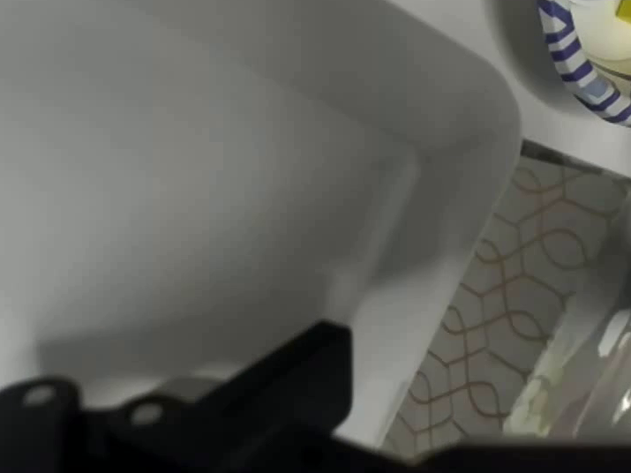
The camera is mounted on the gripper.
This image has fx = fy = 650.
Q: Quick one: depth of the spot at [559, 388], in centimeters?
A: 17.0
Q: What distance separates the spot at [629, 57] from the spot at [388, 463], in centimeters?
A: 28.3
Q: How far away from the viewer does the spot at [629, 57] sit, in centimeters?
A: 30.0
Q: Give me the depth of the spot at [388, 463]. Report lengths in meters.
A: 0.084
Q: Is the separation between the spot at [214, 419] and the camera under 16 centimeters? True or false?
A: true
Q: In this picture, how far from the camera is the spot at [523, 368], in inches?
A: 6.7
